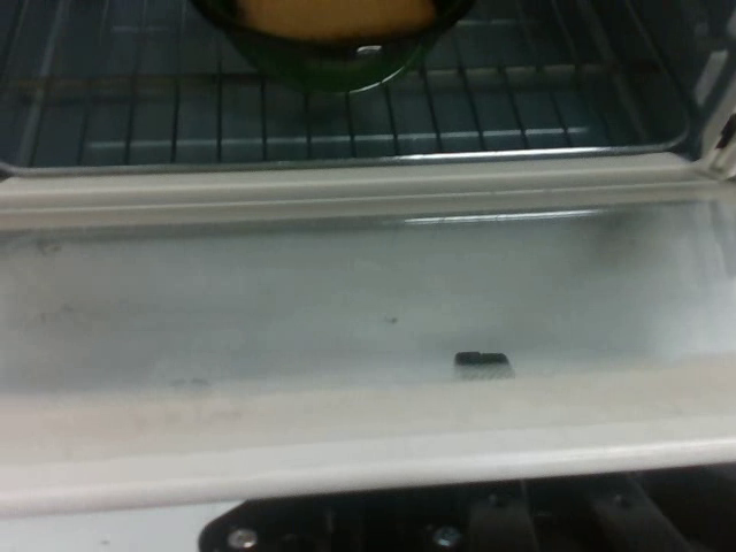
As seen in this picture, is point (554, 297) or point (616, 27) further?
point (616, 27)

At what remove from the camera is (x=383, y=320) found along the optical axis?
1.145ft

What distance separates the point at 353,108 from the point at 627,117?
16.5 centimetres

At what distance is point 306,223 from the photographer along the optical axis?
380 mm

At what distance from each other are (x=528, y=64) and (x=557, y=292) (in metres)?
0.168

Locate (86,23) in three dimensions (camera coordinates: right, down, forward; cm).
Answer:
(-18.2, -16.3, 45.4)

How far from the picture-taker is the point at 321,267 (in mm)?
365

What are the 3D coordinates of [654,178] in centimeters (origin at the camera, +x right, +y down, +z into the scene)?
(15.3, -5.2, 37.5)

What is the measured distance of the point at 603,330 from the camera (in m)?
0.351

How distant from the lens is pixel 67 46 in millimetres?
441

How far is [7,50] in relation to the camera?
423 millimetres

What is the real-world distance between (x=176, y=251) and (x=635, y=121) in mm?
278

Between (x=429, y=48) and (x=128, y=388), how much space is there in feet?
0.716

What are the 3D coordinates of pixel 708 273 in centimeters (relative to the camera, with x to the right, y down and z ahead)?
(18.1, -0.1, 37.3)

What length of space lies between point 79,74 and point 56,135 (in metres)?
0.052

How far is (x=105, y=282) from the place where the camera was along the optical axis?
0.354m

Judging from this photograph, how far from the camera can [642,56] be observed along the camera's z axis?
1.386 feet

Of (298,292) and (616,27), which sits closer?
(298,292)

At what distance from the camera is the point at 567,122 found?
1.380 ft

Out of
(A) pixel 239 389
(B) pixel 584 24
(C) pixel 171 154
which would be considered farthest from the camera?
(B) pixel 584 24

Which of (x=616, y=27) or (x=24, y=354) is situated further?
(x=616, y=27)

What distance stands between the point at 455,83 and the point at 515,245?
122 mm

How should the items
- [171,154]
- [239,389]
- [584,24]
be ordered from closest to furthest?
[239,389], [171,154], [584,24]
